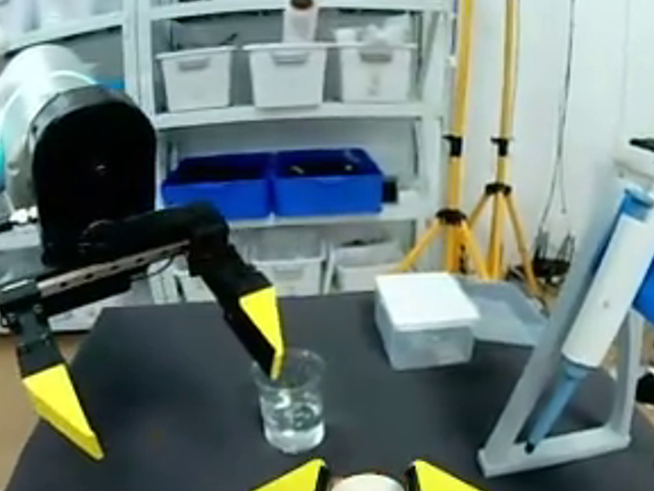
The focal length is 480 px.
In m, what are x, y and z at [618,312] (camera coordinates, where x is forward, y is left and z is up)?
(0.257, -0.181, -0.039)

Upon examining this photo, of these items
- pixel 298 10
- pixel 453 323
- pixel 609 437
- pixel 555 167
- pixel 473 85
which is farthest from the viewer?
pixel 555 167

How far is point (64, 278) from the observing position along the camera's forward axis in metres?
0.220

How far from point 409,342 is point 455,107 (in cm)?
135.6

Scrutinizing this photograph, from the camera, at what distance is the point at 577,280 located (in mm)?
318

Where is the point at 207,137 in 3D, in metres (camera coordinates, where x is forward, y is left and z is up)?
(2.260, 0.585, 0.532)

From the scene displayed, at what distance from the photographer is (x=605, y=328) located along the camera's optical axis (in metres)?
0.262

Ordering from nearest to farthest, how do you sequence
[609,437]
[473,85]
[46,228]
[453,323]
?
[46,228] → [609,437] → [453,323] → [473,85]

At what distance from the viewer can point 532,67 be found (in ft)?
7.245

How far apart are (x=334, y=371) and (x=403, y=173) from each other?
76.38 inches

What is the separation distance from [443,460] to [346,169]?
1.828 meters

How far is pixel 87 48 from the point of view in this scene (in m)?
1.927

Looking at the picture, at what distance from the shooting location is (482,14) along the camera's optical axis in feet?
6.847

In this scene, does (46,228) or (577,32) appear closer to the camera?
(46,228)

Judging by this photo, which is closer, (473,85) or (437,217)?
(437,217)

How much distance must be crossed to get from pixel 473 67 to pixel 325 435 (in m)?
2.157

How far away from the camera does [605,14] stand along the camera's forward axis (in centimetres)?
213.2

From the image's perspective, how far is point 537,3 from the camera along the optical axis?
209.3cm

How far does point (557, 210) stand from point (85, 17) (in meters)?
2.556

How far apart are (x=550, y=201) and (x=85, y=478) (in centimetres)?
262.0

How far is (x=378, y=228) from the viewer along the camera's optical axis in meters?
2.334

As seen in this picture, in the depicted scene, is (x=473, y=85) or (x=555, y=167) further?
(x=555, y=167)

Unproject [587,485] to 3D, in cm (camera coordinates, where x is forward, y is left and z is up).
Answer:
(35.3, -23.8, -21.8)
